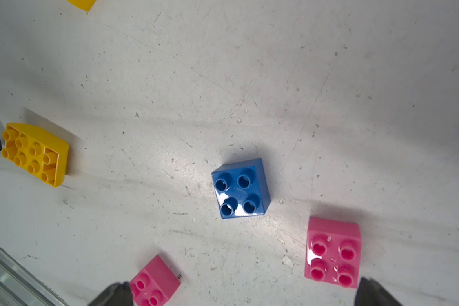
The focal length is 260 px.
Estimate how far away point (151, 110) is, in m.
0.207
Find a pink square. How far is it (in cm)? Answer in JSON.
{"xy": [334, 252], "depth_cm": 16.3}
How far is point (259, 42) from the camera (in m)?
0.173
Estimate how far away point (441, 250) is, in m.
0.162
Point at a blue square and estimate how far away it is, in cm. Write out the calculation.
Pixel: (241, 188)
Opposite edges: (235, 163), (246, 216)
Span in the image = √((246 − 235)² + (216 − 163)²) = 54 px
Physical span ≈ 3.3 cm
Distance from the camera = focal length × physical span / span in the image = 260 × 3.3 / 54 = 15.9 cm
